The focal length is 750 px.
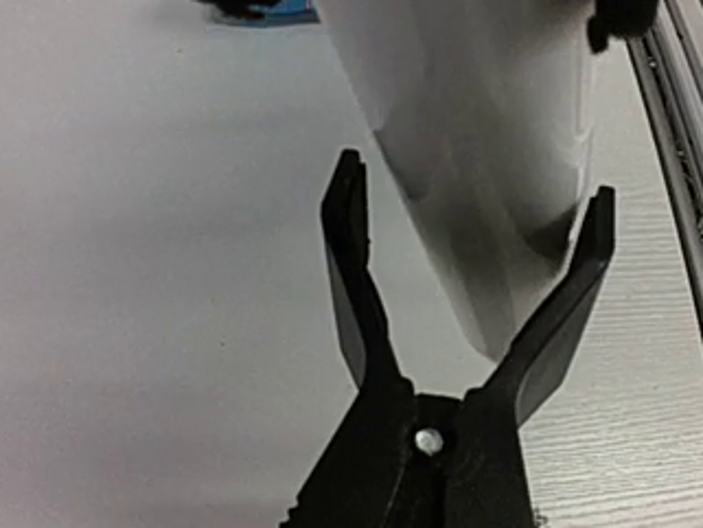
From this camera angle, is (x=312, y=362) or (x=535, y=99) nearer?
(x=535, y=99)

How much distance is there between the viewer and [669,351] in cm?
37.6

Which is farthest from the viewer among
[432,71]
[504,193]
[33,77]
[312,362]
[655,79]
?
[33,77]

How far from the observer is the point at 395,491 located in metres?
0.08

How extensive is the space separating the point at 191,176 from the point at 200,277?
0.07 m

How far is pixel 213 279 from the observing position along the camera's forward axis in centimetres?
41.2

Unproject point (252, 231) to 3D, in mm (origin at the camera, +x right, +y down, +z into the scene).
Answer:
(-56, -18, 425)

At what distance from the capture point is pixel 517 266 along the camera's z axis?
0.11 m

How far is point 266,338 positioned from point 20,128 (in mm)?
235

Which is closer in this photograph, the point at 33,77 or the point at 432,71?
the point at 432,71

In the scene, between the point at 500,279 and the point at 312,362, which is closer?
the point at 500,279

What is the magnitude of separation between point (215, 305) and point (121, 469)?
0.338 feet

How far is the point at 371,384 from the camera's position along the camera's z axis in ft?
0.31

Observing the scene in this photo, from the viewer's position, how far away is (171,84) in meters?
0.48

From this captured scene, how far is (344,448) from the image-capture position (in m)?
0.09

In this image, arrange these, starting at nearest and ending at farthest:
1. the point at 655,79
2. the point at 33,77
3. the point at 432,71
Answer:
1. the point at 432,71
2. the point at 655,79
3. the point at 33,77

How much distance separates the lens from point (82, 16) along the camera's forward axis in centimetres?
51.7

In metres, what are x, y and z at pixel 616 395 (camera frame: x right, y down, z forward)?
(0.136, 0.070, 0.368)

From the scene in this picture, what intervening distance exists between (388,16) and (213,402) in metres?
0.34

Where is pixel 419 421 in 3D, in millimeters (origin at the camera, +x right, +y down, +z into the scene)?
(8, 20, 92)

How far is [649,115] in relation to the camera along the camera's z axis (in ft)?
1.48

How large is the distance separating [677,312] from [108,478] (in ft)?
1.04
